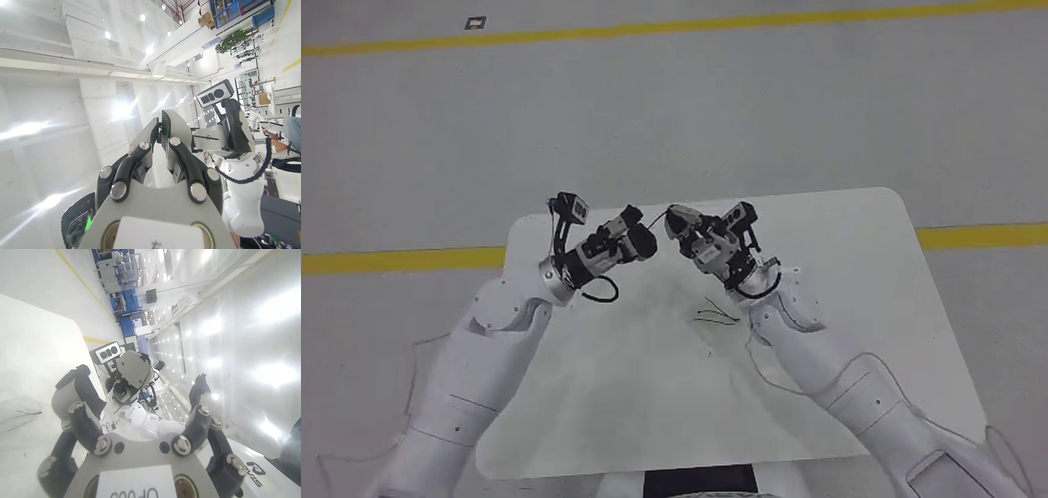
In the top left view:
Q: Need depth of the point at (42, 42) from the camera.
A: 337 cm
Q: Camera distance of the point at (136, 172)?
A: 8 cm
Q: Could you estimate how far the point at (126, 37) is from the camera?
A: 509 cm
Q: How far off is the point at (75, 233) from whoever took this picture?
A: 39 cm
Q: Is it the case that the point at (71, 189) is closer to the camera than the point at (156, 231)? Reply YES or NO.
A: NO
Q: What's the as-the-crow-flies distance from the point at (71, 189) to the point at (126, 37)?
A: 678 cm
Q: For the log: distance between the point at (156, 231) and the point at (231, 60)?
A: 811 cm
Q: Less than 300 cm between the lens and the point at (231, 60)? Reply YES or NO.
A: NO
